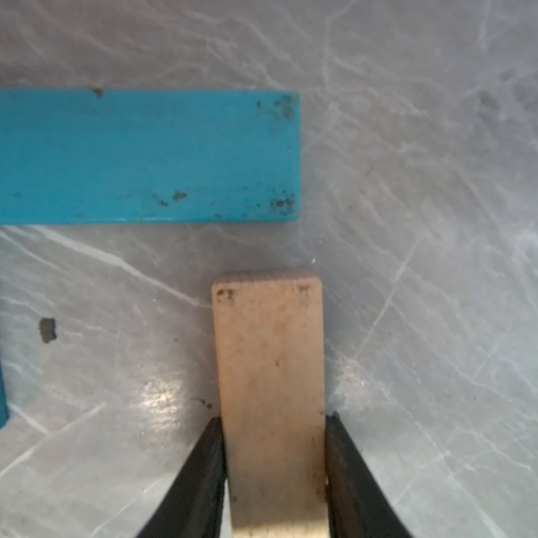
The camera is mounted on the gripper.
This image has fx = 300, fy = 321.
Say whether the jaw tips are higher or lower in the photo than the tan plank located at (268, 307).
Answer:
Lower.
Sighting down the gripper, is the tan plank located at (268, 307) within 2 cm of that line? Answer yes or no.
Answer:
No.
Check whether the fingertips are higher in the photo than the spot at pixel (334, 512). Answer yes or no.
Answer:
Yes.
